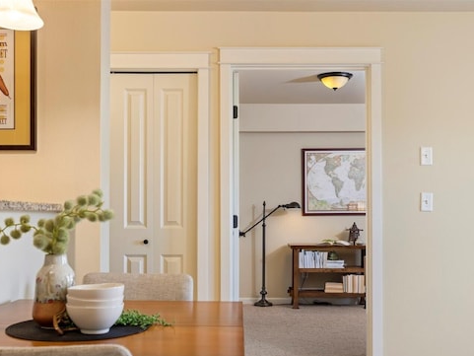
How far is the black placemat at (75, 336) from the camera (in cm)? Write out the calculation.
Edges: (9, 326), (139, 333)
True span: about 33.0 cm
Span in pixels = sqrt((139 - 9)^2 + (333 - 326)^2) = 130 px
Focal length: about 490 px
Distance from the camera = focal length * true span / span in pixels = 490 * 33.0 / 130 = 124.4 cm
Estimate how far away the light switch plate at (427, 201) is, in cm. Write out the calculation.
Edges: (426, 192), (426, 211)
True span: about 11.5 cm
Span in pixels = 211 - 192 = 19 px
Distance from the camera = focal length * true span / span in pixels = 490 * 11.5 / 19 = 296.6 cm
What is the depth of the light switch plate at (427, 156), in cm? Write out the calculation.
Edges: (426, 146), (426, 165)
True span: about 11.3 cm
Span in pixels = 165 - 146 = 19 px
Distance from the camera = focal length * true span / span in pixels = 490 * 11.3 / 19 = 291.4 cm
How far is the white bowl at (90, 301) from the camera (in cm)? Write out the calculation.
Edges: (67, 301), (123, 301)
True span: about 14.0 cm
Span in pixels = 123 - 67 = 56 px
Distance from the camera = focal length * true span / span in pixels = 490 * 14.0 / 56 = 122.5 cm
